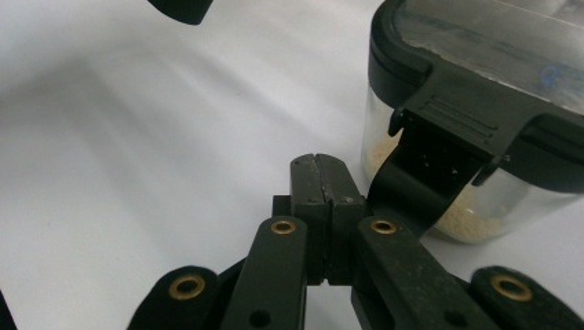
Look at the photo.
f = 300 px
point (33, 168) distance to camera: 19.9cm
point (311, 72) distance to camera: 19.3cm
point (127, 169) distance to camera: 18.4cm
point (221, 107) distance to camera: 19.3cm
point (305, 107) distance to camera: 18.1cm
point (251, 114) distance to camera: 18.6cm
